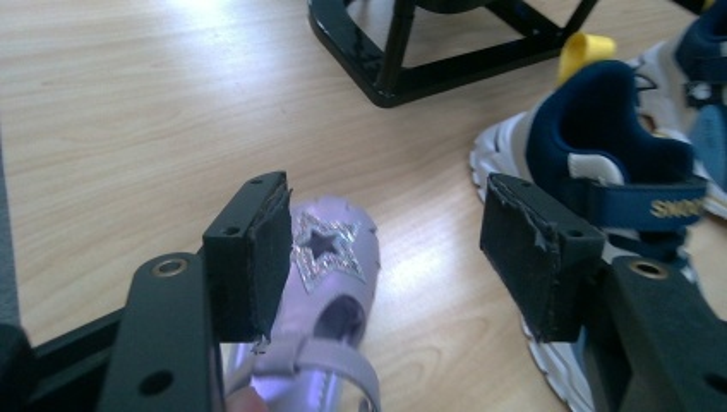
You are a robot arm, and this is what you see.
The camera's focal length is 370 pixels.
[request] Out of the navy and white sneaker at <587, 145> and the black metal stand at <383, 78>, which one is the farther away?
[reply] That's the black metal stand.
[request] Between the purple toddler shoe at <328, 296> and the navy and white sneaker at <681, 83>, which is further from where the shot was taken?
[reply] The navy and white sneaker is further away.
